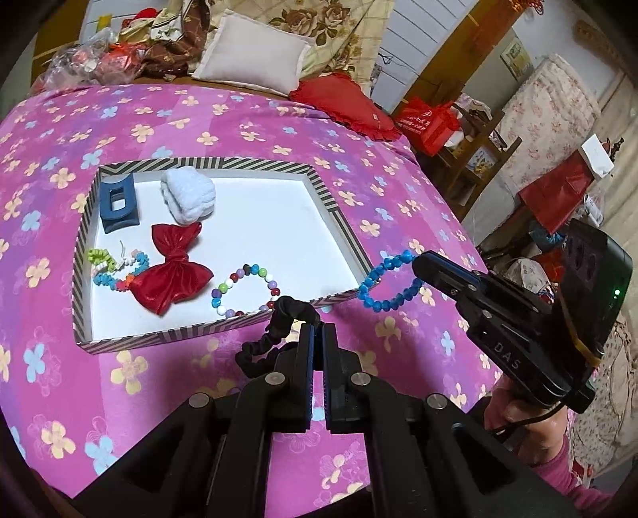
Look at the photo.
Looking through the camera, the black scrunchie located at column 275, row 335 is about 13.4 centimetres away.
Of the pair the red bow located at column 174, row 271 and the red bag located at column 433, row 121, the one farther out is the red bag.
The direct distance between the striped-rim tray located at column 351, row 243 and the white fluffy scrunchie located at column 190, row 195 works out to 21.3 centimetres.
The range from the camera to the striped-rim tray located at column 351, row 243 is 32.9 centimetres.
